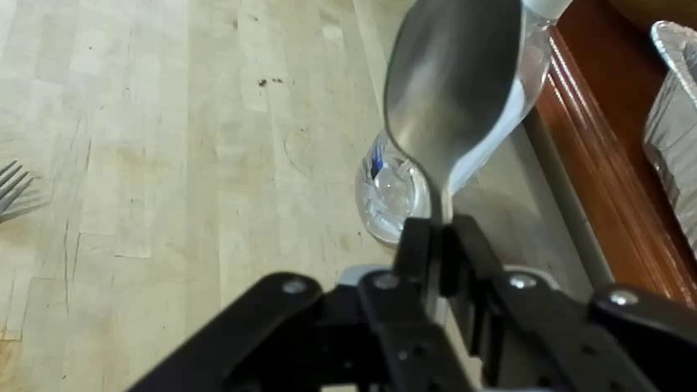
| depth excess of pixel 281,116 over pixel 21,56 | 8 cm |
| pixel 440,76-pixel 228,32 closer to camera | Pixel 440,76 |
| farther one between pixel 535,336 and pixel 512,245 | Pixel 512,245 |
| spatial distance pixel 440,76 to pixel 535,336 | 8 cm |
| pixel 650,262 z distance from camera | 37 cm |
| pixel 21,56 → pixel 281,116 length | 21 cm |
